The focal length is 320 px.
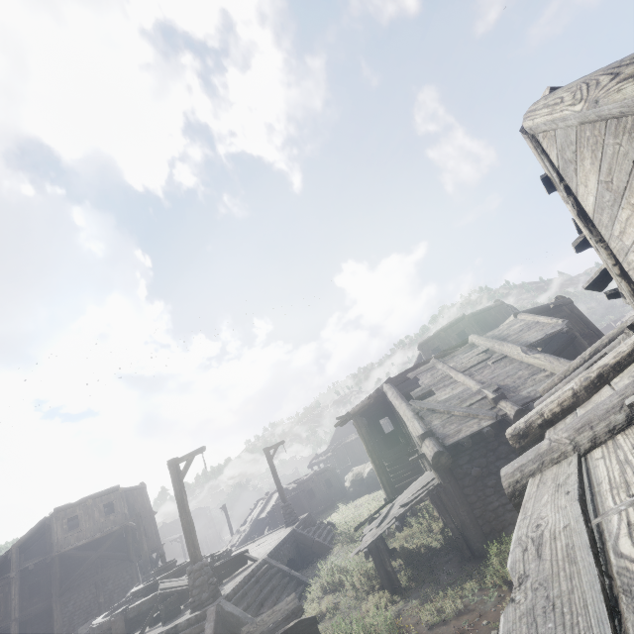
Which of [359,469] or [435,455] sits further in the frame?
[359,469]

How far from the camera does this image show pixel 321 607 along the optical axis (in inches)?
399

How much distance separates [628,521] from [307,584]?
14.6 meters

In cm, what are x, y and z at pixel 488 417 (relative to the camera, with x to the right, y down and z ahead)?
(502, 294, 927)

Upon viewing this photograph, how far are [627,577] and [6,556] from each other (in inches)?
1452

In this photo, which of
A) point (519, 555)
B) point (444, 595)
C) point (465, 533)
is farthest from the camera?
point (465, 533)

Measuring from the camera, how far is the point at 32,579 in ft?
81.4

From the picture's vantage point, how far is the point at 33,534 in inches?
1005

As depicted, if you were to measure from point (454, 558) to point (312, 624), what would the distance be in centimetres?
454

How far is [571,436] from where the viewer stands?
2.35 metres

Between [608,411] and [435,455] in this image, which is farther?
[435,455]

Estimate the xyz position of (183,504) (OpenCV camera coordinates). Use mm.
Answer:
(-4830, 6806, 11492)

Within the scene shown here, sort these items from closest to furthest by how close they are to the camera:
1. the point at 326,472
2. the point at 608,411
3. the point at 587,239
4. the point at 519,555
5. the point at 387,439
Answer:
the point at 519,555 → the point at 608,411 → the point at 587,239 → the point at 387,439 → the point at 326,472

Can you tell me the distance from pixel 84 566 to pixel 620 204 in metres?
36.0

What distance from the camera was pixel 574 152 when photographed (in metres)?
3.86

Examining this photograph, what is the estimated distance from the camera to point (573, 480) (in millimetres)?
1861

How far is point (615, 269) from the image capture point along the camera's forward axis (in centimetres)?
593

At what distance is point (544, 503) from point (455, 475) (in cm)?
870

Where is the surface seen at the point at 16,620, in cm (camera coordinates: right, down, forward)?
(-2064, 2085, 2177)

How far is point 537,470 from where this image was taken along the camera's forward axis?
7.91ft

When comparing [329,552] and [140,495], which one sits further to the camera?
[140,495]

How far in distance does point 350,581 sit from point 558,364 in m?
9.63

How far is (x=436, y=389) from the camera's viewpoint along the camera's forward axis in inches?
495
